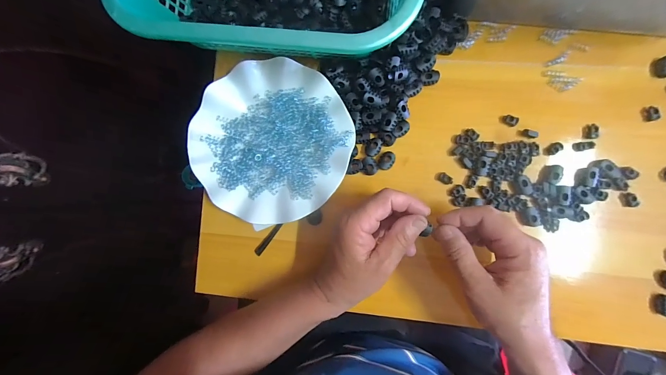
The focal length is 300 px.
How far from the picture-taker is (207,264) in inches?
14.23

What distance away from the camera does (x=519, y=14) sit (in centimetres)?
31.4

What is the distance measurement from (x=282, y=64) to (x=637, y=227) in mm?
705

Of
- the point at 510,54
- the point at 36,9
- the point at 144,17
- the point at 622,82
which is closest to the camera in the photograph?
the point at 144,17

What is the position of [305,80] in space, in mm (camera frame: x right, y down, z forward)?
(-31, -122, 336)

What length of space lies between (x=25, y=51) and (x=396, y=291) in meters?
0.55

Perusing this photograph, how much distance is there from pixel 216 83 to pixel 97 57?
0.28 meters

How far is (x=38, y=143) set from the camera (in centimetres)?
40.0

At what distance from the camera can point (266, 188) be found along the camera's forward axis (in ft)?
1.14

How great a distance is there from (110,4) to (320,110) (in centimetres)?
21.7

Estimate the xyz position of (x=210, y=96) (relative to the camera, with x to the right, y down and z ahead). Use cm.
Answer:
(-14.2, -10.6, 34.4)

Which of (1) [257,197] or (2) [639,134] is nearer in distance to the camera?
(1) [257,197]

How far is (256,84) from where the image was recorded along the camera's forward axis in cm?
34.6

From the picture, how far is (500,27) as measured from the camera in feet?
1.09

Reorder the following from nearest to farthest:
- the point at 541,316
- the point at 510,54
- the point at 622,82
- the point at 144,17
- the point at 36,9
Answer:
the point at 541,316, the point at 144,17, the point at 510,54, the point at 36,9, the point at 622,82

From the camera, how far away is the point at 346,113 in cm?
32.4

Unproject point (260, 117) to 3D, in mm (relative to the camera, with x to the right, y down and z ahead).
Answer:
(-86, -83, 350)

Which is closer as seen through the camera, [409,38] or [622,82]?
[409,38]

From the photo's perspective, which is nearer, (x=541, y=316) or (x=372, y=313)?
(x=541, y=316)

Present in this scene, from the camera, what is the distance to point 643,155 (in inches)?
20.44

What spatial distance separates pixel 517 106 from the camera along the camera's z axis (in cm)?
32.5

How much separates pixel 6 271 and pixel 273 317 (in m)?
0.34

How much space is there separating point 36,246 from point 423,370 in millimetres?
516
